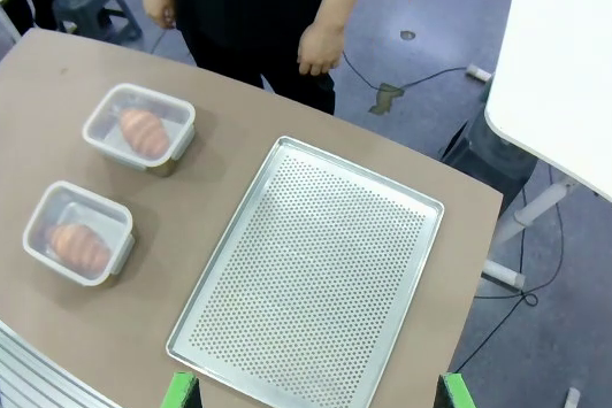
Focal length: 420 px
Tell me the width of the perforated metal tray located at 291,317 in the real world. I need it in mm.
About 308 mm
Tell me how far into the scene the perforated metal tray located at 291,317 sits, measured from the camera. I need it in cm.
About 61.7 cm
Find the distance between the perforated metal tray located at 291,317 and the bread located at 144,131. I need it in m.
About 0.433 m
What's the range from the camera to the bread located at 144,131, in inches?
About 27.2 in
